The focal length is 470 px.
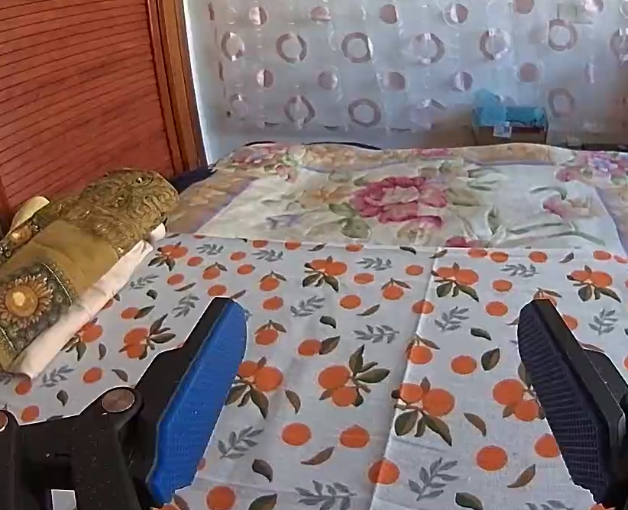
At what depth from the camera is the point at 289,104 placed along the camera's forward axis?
224.3cm

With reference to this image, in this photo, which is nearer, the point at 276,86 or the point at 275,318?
the point at 275,318

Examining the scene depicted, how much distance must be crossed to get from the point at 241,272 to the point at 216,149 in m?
2.14

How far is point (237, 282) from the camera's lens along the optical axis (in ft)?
1.60

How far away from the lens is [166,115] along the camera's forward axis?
55.07 inches

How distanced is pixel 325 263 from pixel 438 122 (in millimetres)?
1763

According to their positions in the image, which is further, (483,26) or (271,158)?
(483,26)

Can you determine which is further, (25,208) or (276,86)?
(276,86)

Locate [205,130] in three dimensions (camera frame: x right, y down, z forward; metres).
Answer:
(-0.598, -0.653, 2.472)

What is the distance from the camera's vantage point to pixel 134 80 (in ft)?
4.07

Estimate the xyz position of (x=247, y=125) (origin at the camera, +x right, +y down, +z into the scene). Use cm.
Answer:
(-34.9, -65.3, 237.9)

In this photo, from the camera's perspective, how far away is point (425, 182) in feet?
4.05

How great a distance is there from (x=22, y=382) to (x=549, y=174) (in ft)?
4.14

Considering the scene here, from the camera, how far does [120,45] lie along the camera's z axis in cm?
116.0

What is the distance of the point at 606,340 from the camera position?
33.2 cm

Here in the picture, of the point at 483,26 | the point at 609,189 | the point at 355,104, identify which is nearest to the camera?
the point at 609,189

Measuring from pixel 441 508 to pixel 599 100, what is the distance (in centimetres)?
204.7

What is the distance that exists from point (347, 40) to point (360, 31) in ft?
0.24

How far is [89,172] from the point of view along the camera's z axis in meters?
1.12

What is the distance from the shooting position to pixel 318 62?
209.1 centimetres

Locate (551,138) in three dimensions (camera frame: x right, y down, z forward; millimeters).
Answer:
(1038, -496, 1870)

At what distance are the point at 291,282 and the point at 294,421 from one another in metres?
0.17

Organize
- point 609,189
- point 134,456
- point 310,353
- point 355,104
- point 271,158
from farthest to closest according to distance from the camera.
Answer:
point 355,104 → point 271,158 → point 609,189 → point 310,353 → point 134,456
